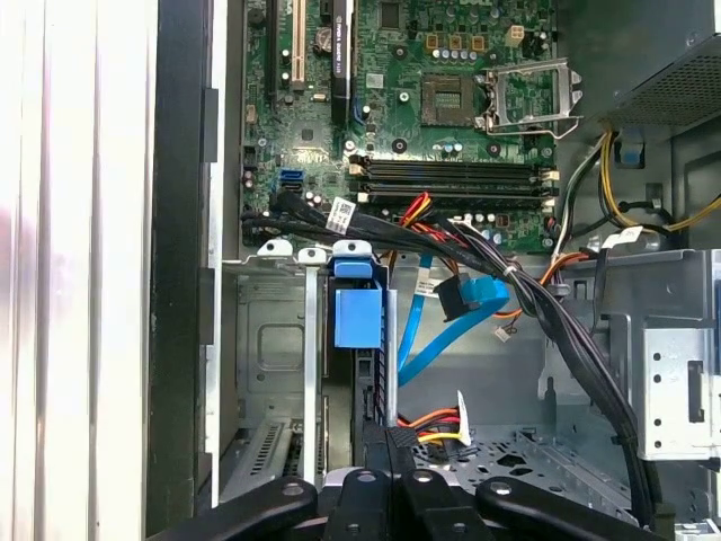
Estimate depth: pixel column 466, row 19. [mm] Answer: Somewhere near 353 mm.
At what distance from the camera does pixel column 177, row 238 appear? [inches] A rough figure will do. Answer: I'd say 7 in.
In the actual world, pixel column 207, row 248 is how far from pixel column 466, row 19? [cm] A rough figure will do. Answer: I'd say 30 cm.
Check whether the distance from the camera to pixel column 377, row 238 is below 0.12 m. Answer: nope
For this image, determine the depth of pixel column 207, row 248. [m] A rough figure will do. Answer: About 0.19 m from the camera.
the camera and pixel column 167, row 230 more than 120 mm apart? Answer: yep
